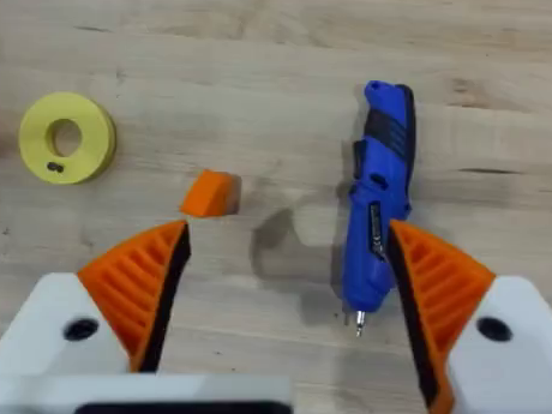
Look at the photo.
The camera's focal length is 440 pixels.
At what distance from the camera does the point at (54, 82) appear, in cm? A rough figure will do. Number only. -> 43
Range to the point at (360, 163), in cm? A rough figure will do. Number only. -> 39
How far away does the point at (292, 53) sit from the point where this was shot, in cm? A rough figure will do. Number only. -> 42
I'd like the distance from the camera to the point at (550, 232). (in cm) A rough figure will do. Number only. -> 40
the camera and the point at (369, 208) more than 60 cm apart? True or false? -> False
